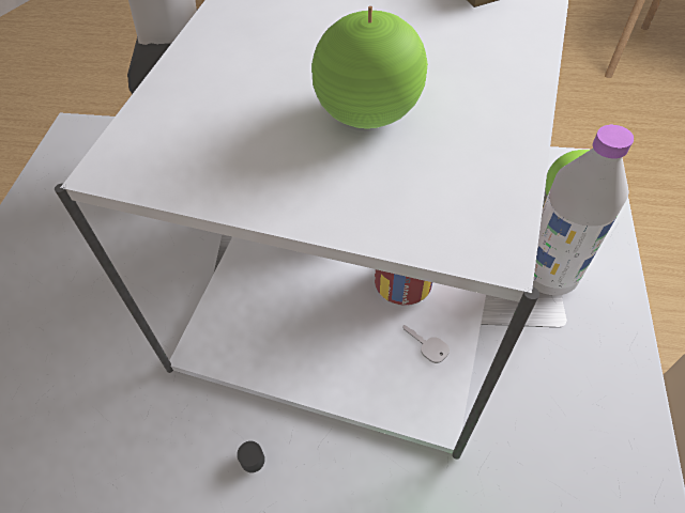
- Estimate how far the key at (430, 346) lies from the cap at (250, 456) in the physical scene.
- 0.219 metres.
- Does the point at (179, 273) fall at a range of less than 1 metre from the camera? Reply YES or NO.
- YES.
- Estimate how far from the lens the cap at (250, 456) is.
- 0.545 metres.
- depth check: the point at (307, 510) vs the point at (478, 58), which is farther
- The point at (307, 510).
